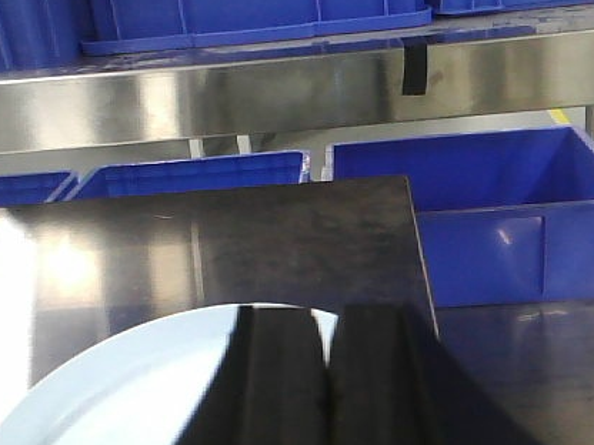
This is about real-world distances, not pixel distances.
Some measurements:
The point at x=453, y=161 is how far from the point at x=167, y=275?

94.9 cm

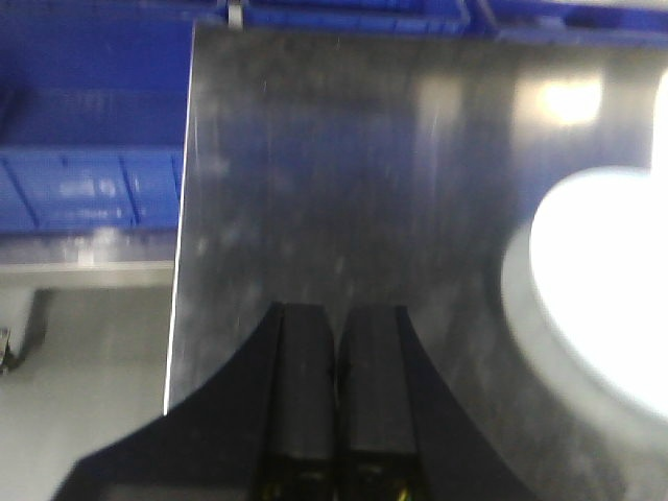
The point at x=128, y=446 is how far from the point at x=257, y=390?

2.1 cm

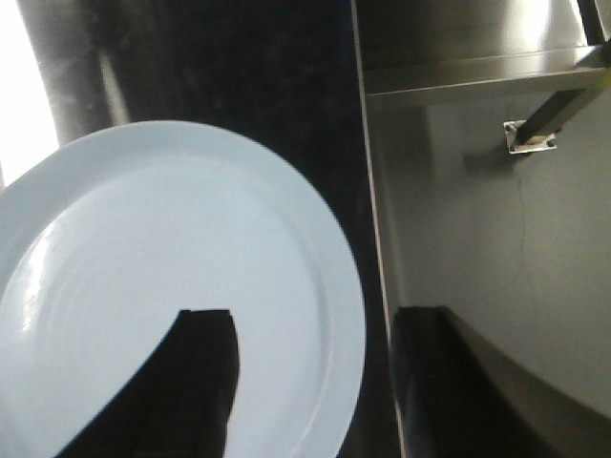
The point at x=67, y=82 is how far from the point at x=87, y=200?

7.2 cm

